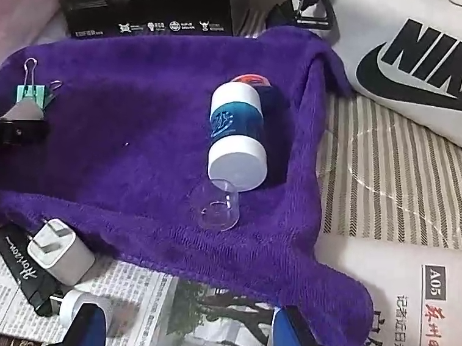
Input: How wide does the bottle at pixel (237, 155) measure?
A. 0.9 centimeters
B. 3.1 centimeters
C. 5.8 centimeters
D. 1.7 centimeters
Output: B. 3.1 centimeters
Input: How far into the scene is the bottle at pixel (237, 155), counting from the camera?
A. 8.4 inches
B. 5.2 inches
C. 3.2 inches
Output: A. 8.4 inches
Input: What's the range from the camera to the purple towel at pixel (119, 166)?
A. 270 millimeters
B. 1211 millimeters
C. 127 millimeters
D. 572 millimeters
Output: A. 270 millimeters
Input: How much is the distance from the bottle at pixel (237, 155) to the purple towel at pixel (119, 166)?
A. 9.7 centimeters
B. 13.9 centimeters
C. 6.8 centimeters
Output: A. 9.7 centimeters
